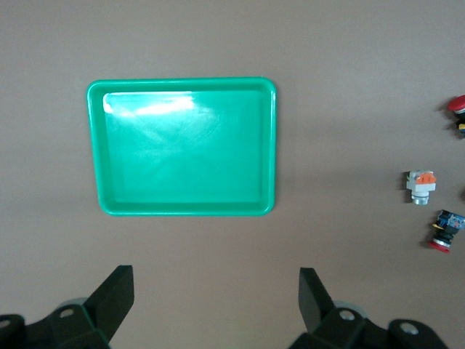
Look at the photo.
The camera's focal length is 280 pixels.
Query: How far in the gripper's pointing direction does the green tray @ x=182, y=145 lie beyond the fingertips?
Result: Approximately 381 millimeters.
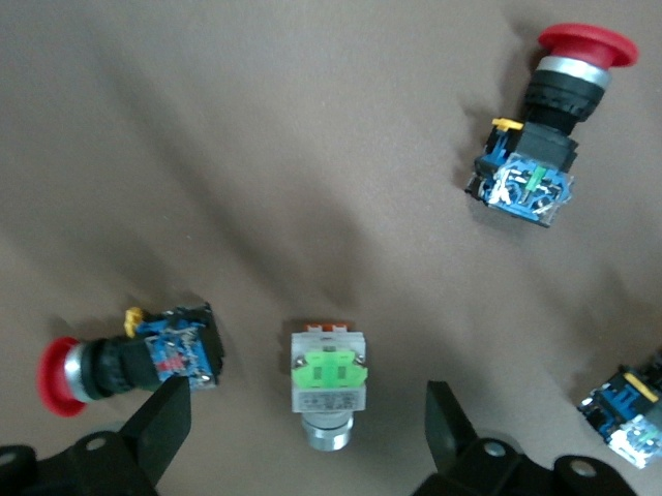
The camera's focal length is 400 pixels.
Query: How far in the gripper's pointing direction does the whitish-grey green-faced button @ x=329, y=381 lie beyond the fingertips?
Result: Approximately 29 millimeters.
